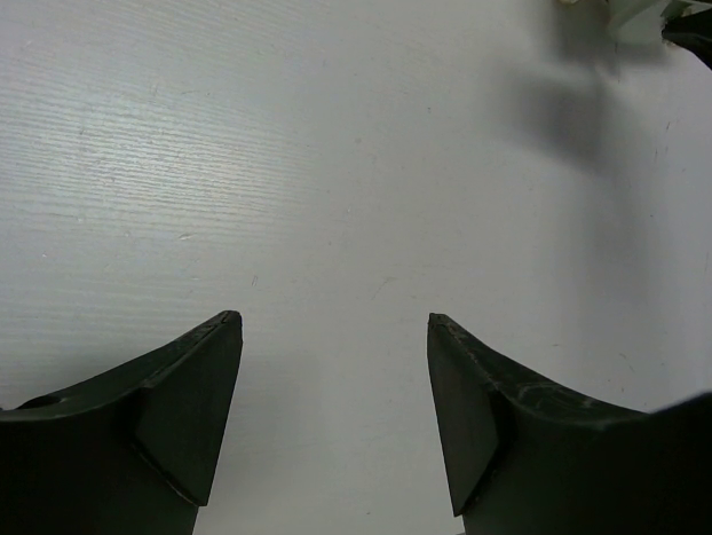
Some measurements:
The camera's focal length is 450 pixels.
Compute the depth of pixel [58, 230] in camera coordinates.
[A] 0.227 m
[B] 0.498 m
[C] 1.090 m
[A] 0.227 m
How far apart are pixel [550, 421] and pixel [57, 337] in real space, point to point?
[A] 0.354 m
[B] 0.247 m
[B] 0.247 m
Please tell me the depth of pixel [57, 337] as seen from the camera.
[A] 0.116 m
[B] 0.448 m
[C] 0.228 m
[C] 0.228 m
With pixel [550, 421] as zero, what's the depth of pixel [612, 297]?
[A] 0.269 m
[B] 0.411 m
[B] 0.411 m
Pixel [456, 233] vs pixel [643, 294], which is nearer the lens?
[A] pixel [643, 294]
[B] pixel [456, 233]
[B] pixel [456, 233]
